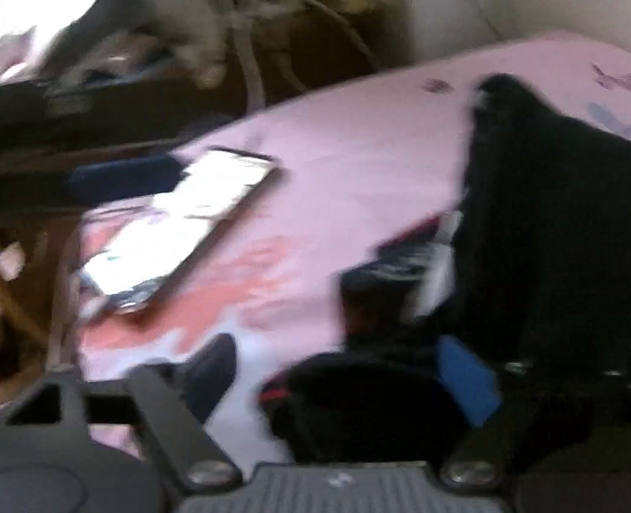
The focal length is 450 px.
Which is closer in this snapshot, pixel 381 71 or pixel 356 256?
pixel 356 256

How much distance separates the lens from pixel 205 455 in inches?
2.51

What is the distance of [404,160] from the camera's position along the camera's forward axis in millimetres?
355

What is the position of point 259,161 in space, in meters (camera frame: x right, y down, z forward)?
(-0.052, -0.087, 0.405)

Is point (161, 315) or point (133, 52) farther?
point (133, 52)

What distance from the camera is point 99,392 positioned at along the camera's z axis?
8.1 centimetres

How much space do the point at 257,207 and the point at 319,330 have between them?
0.138 meters

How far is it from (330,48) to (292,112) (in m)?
0.190

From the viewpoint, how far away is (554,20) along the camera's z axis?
0.461 m

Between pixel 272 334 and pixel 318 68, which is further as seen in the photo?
pixel 318 68

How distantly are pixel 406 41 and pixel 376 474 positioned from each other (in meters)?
0.642

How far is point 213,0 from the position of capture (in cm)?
53.7

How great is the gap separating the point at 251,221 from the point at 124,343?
5.33 inches

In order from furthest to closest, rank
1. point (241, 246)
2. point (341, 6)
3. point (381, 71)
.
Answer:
1. point (381, 71)
2. point (341, 6)
3. point (241, 246)

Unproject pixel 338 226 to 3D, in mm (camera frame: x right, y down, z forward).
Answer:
(16, -21, 320)

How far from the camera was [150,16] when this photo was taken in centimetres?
53.8

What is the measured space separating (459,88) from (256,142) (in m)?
0.212

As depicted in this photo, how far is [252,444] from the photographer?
0.711ft

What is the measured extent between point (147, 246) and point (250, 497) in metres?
0.322

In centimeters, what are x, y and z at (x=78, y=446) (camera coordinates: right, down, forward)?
(-3.8, 3.0, 6.0)

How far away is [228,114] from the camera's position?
580 mm

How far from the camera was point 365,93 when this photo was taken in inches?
17.67

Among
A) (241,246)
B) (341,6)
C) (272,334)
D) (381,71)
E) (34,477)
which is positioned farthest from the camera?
(381,71)
